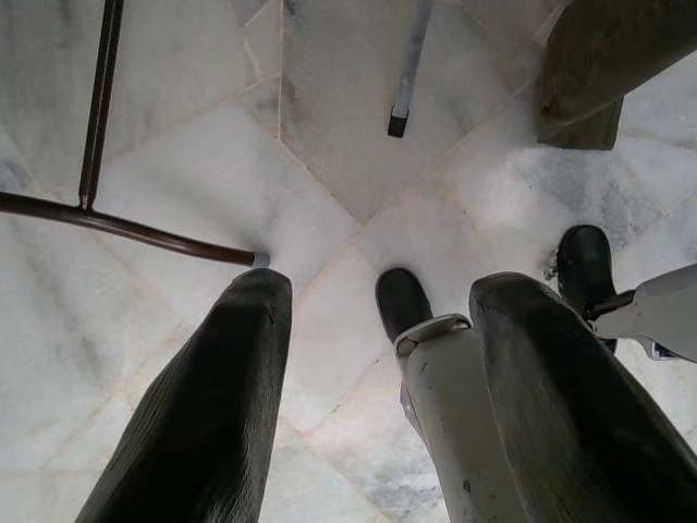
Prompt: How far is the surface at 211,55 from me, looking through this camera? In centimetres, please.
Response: 63

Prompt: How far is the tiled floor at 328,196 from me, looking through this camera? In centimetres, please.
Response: 65

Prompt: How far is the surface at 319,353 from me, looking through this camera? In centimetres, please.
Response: 67

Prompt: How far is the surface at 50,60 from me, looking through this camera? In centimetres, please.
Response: 63

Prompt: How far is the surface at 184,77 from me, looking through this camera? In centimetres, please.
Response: 63

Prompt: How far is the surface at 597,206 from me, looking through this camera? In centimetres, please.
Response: 64

